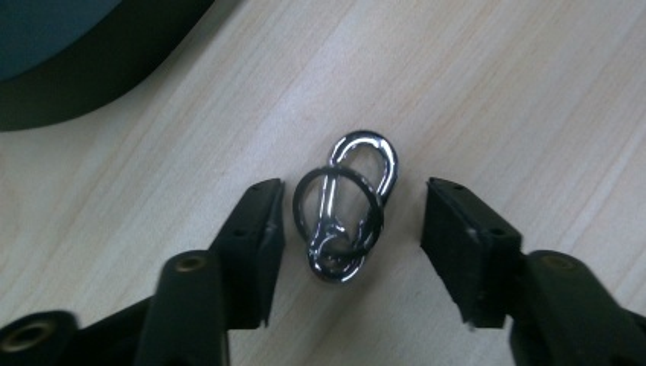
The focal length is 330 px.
(1) From this vantage point, how far off is pixel (585,70)?
Solution: 116 mm
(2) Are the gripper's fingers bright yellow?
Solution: No, the fingers are black.
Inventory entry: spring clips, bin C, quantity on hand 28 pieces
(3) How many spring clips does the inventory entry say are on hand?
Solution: 28 pieces
(4) Between the shiny metal carabiner at (351,206) and pixel (524,264), which is at greater depth?
Solution: the shiny metal carabiner at (351,206)
(5) Report the point-to-point distance between the shiny metal carabiner at (351,206) and pixel (622,299).
Solution: 100 mm
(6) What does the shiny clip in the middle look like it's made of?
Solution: It looks like it's made of polished metal.
(7) What's the spatial distance between pixel (329,35) and pixel (524,264)?
Solution: 91 mm
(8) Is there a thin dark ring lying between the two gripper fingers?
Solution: Yes, there is.
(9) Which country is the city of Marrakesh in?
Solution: Marrakesh is in Morocco.
